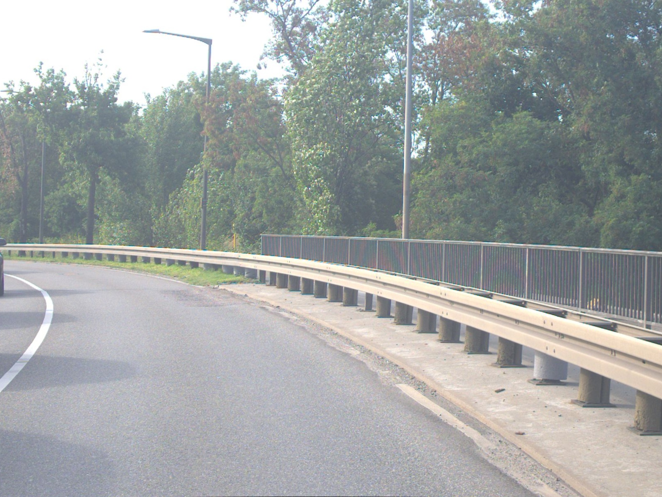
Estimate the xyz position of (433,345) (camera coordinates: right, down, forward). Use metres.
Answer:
(1.12, 1.05, 15.48)

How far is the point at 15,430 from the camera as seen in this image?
10.4 meters

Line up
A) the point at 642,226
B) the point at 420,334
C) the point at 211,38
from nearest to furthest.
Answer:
the point at 420,334 → the point at 642,226 → the point at 211,38

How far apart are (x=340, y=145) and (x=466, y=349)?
2338 cm

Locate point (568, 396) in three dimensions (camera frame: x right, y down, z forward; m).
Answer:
(1.85, 1.14, 11.10)

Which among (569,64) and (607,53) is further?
(569,64)

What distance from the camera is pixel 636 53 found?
3125 centimetres

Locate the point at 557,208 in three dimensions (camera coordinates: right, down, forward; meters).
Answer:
(5.06, -0.90, 31.78)

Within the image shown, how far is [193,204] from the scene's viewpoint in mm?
66688

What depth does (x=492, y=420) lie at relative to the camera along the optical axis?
10.2 metres

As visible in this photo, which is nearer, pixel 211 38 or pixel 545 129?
pixel 545 129

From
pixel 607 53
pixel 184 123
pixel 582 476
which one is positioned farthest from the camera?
pixel 184 123

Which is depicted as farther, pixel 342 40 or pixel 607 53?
pixel 342 40

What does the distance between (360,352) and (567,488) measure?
25.5 ft

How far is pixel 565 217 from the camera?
3044cm

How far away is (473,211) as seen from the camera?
99.2 ft

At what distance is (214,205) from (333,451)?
5753 cm

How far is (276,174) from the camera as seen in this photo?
46.0 metres

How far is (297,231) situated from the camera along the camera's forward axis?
48.1 metres

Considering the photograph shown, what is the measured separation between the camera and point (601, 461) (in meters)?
8.41

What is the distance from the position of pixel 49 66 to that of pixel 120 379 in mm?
47866

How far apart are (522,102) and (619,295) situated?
18.7m

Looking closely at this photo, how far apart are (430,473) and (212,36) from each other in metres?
47.1
